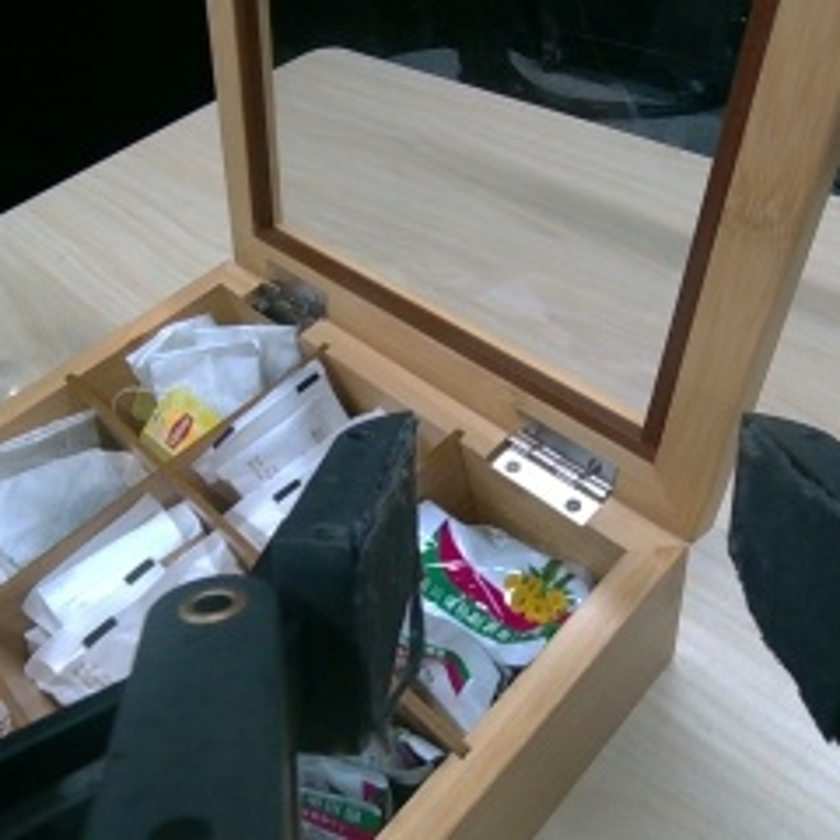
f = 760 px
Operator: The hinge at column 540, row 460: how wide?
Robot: Roughly 0.7in
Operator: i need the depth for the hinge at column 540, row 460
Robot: Roughly 9.2in
